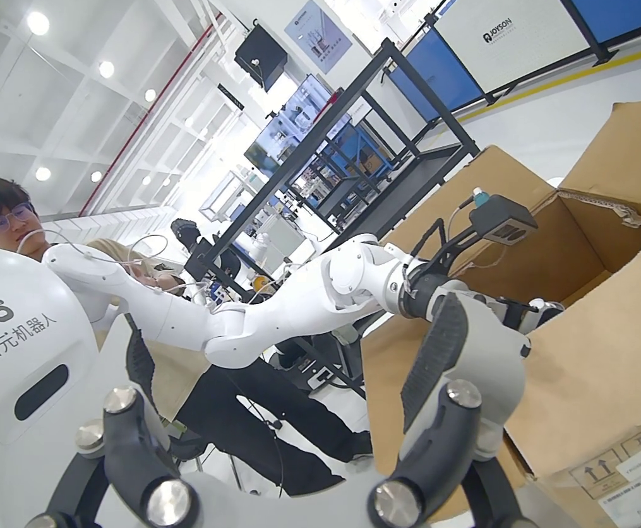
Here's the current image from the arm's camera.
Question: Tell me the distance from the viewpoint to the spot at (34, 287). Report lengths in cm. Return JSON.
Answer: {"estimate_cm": 28.7}

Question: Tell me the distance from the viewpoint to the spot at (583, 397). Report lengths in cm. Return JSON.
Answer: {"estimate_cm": 22.4}

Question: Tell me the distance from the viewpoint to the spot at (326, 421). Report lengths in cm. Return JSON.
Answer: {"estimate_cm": 108.4}

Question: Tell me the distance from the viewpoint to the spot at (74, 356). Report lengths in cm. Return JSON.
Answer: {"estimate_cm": 29.1}

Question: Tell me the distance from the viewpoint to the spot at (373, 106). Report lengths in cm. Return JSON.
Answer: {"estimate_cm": 112.2}

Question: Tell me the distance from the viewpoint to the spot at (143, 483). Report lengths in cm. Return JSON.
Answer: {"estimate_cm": 5.6}

